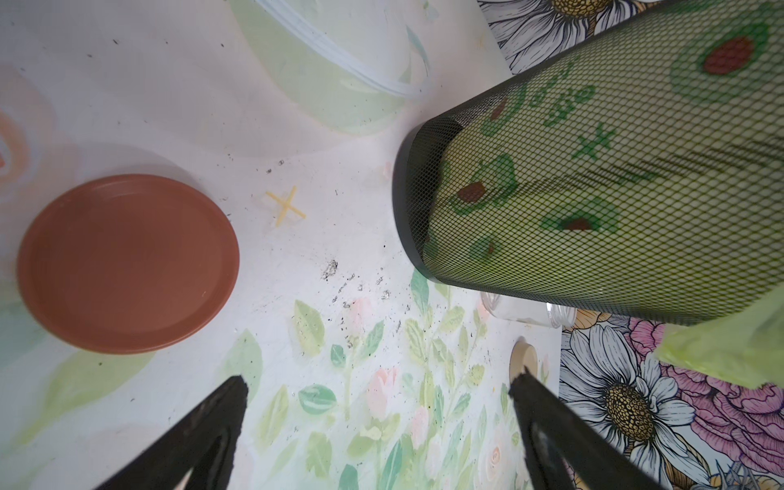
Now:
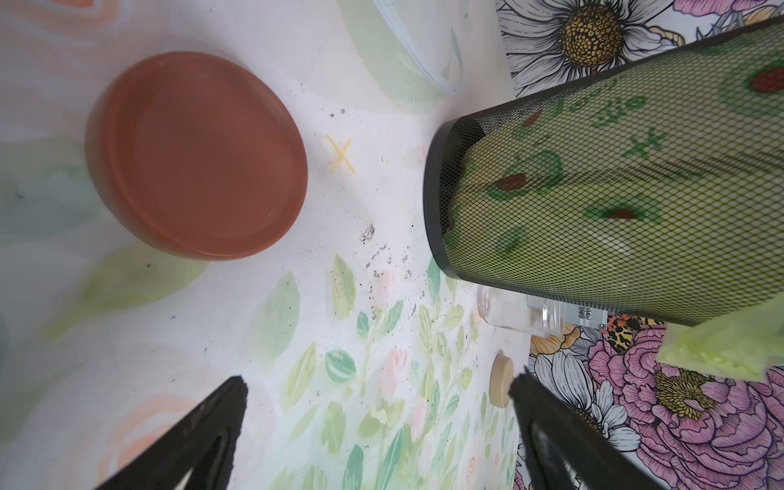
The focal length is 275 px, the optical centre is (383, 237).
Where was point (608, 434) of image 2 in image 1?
[656, 408]
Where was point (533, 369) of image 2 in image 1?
[569, 347]
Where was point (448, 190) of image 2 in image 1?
[416, 205]
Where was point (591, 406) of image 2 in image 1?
[635, 379]
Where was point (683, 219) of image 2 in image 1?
[638, 227]
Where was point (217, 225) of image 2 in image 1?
[147, 321]
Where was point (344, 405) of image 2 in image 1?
[327, 433]
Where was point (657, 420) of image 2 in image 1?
[713, 391]
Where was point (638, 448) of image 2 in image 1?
[693, 422]
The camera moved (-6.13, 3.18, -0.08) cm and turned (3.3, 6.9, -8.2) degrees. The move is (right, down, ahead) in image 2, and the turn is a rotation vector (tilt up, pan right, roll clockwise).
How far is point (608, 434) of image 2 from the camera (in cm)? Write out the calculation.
In image 1: (656, 408)
Lens distortion: small, but non-square pixels can throw off triangulation
Estimated depth ≈ 63.8 cm
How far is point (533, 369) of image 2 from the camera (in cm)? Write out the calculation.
In image 1: (569, 347)
Lens distortion: small
Without the rotation = (569, 347) rotated by (-3.3, -6.9, 8.2) degrees = (511, 380)
Disparity in x = 511 - 533 = -22 px
Pixels from centre = 511 - 383 = 128 px
Depth = (focal length * move right - pixels from centre * move ahead) / disparity = (275 * (-6.13) - 128 * (-0.08)) / (-22) = (-1685.75 - (-10.24)) / (-22) = -1675.51 / (-22) = 76.2 cm
